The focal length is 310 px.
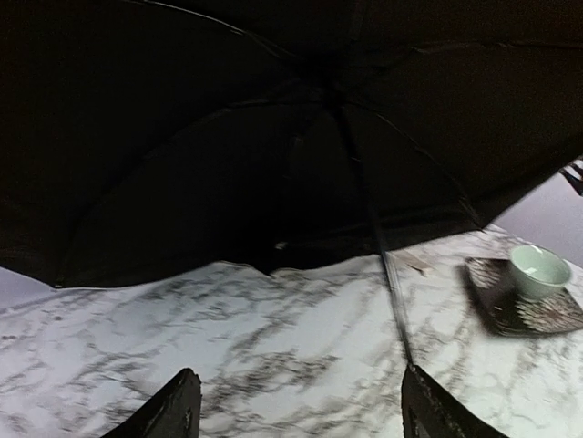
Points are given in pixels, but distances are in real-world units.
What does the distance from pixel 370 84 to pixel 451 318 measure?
1.119ft

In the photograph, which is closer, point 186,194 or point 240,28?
point 240,28

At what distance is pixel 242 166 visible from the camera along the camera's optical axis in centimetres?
37.2

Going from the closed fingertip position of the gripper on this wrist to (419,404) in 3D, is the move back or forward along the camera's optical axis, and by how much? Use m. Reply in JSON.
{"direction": "back", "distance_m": 0.020}

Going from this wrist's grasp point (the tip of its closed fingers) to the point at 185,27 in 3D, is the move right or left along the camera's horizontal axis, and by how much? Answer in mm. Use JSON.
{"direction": "left", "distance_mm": 77}

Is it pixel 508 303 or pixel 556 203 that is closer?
pixel 508 303

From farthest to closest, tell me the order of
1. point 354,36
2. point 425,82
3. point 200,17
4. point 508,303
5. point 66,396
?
point 508,303 > point 66,396 > point 425,82 > point 354,36 > point 200,17

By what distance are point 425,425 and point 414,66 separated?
0.24 meters

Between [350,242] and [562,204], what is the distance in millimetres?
535

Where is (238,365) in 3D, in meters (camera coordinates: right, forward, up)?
(-0.072, 0.341, -0.170)

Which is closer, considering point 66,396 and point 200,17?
point 200,17

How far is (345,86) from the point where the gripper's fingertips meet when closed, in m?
0.23

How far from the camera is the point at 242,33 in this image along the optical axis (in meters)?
0.18

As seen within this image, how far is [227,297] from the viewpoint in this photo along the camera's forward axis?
45.7 centimetres

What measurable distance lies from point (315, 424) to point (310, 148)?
30.7cm

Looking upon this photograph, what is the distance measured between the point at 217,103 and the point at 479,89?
0.784ft

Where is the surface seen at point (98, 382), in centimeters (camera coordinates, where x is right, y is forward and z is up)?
(-24.8, 29.4, -19.7)

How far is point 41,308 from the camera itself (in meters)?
0.40

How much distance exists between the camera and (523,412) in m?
0.24

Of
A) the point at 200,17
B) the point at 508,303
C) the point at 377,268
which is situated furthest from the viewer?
the point at 377,268

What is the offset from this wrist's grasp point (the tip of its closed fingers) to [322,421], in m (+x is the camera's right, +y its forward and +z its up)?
(0.026, 0.180, -0.149)

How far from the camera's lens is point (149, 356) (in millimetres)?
344

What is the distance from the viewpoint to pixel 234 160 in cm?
35.8

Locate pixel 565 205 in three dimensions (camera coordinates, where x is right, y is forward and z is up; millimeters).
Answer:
(631, 532, 45)

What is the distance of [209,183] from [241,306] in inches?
7.21

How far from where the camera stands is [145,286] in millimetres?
473

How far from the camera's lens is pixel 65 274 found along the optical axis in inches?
17.19
